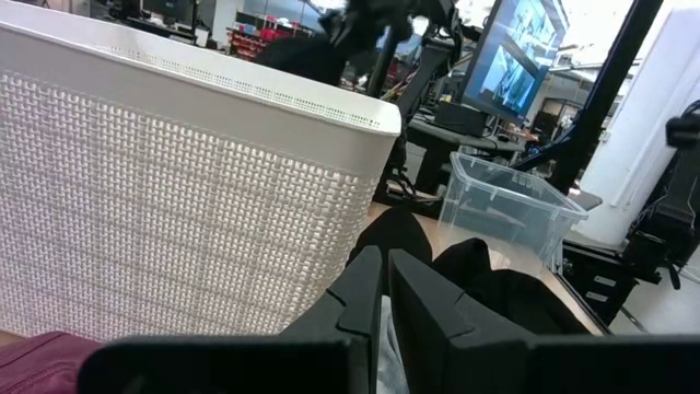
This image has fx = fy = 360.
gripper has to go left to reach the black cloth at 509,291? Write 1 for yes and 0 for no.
0
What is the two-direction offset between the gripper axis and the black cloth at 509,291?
181 millimeters right, 199 millimeters down.
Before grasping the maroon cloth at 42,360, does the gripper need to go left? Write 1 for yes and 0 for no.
1
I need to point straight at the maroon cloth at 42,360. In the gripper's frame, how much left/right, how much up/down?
205 millimeters left, 114 millimeters down.
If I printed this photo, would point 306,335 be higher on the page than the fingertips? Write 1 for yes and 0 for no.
0.
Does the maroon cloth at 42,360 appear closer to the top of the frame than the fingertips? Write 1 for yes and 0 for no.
0.
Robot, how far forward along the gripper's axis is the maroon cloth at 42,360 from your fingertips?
74 millimeters forward.
